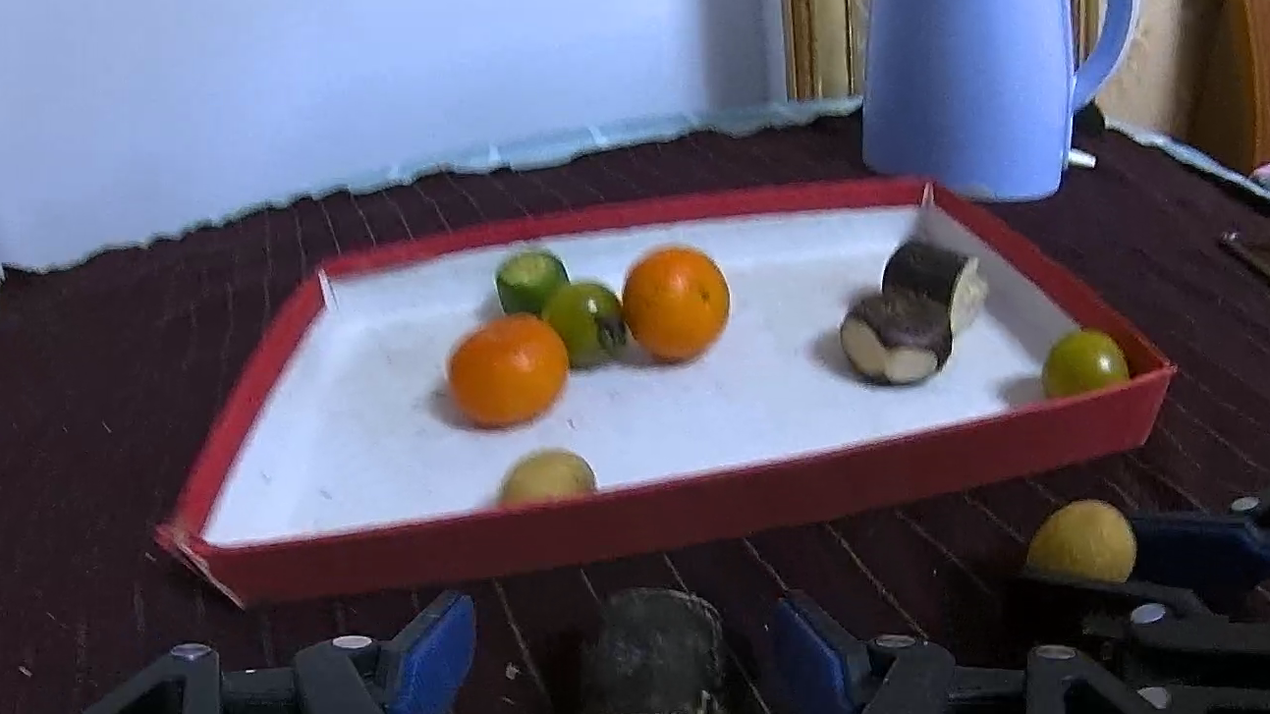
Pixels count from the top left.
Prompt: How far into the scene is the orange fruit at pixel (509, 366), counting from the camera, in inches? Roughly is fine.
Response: 10 inches

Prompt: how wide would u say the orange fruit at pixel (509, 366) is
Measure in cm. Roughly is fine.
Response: 4 centimetres

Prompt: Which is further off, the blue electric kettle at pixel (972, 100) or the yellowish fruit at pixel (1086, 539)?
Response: The blue electric kettle

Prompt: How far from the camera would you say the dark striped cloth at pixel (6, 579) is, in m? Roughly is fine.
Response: 0.22 metres

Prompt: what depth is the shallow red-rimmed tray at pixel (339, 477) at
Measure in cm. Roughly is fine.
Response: 25 centimetres

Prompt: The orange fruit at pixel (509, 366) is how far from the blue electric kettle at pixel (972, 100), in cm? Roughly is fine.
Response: 35 centimetres

